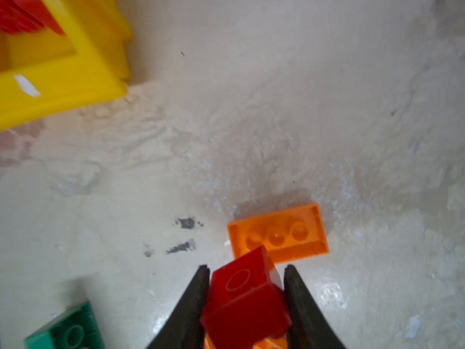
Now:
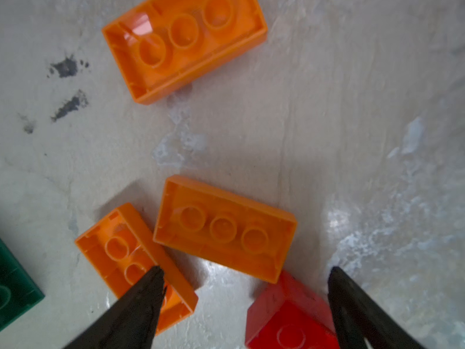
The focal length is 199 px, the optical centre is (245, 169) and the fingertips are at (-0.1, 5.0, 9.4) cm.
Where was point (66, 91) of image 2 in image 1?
[182, 237]
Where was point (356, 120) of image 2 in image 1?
[375, 306]
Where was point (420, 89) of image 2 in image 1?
[419, 297]
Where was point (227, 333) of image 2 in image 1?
out of view
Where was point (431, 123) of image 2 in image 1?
[425, 321]
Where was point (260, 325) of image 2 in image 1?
out of view
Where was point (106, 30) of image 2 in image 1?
[229, 225]
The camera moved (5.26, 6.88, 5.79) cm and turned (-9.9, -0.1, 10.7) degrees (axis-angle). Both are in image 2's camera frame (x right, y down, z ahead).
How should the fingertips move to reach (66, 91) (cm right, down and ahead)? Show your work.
Match in image 1: (182, 237)
Lens distortion: small
With the camera's turn undone = (182, 237) rotated by (9.9, 0.1, -10.7) degrees = (195, 210)
Disparity in x = 195 − 66 = 129 px
Pixels from centre = 195 − 245 = -50 px
Depth = (focal length × move right − pixels from centre × move ahead) ÷ disparity = (199 × 5.26 − (-50) × 5.79) ÷ 129 = (1046.74 − (-289.5)) ÷ 129 = 1336.24 ÷ 129 = 10.4 cm
Right of the camera ≈ -9.4 cm
Down from the camera ≈ -3.8 cm
Offset = (right, down, depth) − fingertips = (-9.4, -3.8, 10.4) − (-0.1, 5.0, 9.4) = (-9.3, -8.8, 1.0) cm
Between the fingers? no
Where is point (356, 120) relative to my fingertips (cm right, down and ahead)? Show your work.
Match in image 1: (375, 306)
Lens distortion: small, but non-square pixels can throw off triangulation
Depth ≈ 9.5 cm
Right of the camera = (x − centre x) × depth ÷ focal length = (356 − 245) × 9.5 ÷ 199 = 5.3 cm
Down from the camera = (y − centre y) × depth ÷ focal length = (120 − 169) × 9.5 ÷ 199 = -2.3 cm
Offset = (right, down, depth) − fingertips = (5.3, -2.3, 9.5) − (-0.1, 5.0, 9.4) = (5.4, -7.3, 0.1) cm
Between the fingers? no
